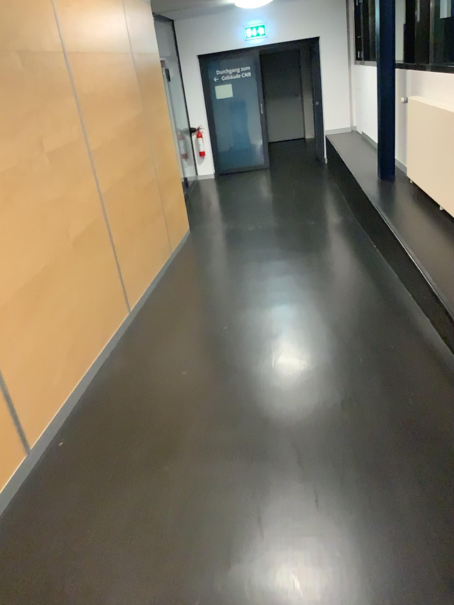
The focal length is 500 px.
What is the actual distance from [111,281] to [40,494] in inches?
66.4

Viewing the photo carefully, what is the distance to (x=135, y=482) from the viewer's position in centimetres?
208

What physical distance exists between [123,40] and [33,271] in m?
2.74

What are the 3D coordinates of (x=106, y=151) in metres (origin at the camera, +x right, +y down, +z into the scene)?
(-0.85, -1.02, 3.56)

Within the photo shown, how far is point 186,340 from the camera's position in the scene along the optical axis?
3.34 meters

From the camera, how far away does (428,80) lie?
432cm

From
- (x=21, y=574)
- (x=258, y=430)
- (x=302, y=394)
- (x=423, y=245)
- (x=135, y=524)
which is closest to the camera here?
(x=21, y=574)

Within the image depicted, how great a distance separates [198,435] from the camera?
7.68ft

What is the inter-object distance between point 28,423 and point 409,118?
4051 millimetres

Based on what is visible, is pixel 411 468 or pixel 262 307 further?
pixel 262 307

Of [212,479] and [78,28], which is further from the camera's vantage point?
[78,28]

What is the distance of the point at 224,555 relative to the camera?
1.67m

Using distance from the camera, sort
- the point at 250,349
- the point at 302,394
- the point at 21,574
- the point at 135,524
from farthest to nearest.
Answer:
1. the point at 250,349
2. the point at 302,394
3. the point at 135,524
4. the point at 21,574

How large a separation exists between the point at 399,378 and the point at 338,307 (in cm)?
102

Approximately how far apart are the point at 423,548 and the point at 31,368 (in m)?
1.74

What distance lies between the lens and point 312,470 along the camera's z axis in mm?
2004

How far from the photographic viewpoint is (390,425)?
7.23ft

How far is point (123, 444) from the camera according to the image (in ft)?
7.66

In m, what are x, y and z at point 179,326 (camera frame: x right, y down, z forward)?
(-0.33, 0.21, 3.57)

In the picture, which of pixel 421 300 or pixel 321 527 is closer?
pixel 321 527

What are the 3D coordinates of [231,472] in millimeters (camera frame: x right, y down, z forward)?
(24, 724, 2059)

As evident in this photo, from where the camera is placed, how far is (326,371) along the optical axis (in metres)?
2.72

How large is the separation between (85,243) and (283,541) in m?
2.08
